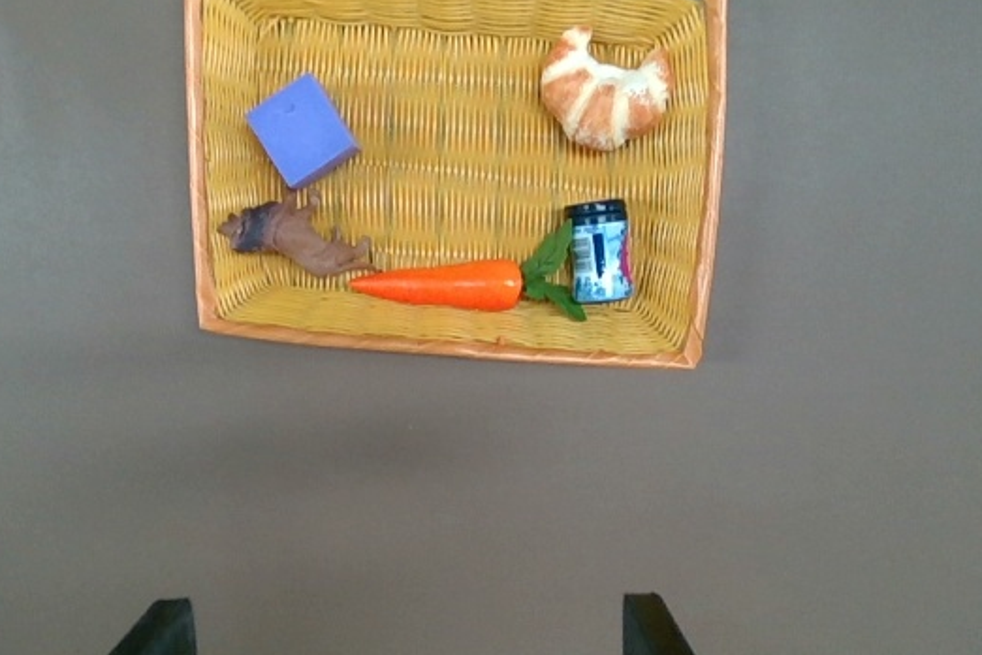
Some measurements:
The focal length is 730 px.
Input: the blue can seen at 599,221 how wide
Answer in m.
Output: 0.044 m
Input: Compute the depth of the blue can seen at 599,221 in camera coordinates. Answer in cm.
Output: 56.3 cm
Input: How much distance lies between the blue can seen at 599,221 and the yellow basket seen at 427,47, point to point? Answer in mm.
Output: 199 mm
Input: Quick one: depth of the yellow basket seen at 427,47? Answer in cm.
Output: 58.9 cm
